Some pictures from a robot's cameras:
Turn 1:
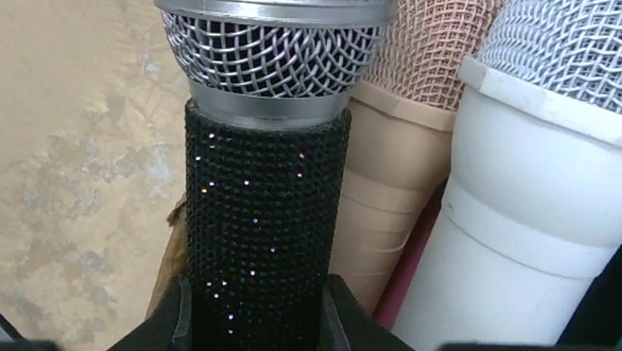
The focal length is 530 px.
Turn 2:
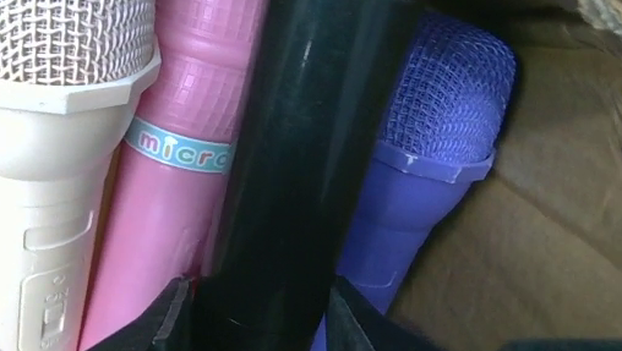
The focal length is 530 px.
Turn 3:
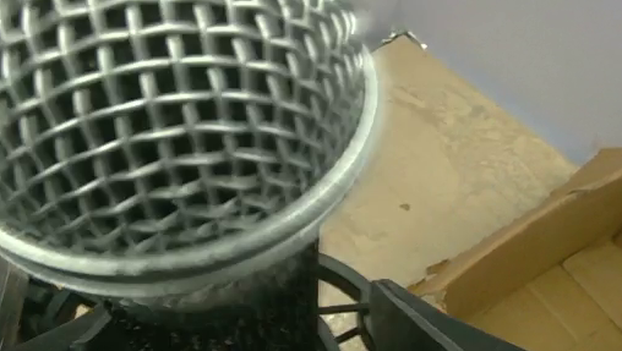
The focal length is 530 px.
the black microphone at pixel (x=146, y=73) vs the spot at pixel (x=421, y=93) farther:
the spot at pixel (x=421, y=93)
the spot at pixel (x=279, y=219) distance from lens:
4 in
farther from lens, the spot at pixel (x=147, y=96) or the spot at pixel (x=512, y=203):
the spot at pixel (x=512, y=203)
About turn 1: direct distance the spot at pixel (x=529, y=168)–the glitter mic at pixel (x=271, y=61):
2 in
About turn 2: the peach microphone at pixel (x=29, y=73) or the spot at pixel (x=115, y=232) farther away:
the spot at pixel (x=115, y=232)
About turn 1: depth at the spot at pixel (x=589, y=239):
4 in
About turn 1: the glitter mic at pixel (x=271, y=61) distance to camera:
4 in
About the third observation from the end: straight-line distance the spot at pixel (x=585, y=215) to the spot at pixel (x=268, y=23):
3 in
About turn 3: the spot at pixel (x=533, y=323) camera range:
19 in
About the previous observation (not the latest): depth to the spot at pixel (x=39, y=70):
4 in
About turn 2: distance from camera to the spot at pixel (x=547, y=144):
5 in
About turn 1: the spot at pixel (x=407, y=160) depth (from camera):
5 in
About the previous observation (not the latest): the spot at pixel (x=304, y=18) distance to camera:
4 in
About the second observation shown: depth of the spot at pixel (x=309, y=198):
4 in
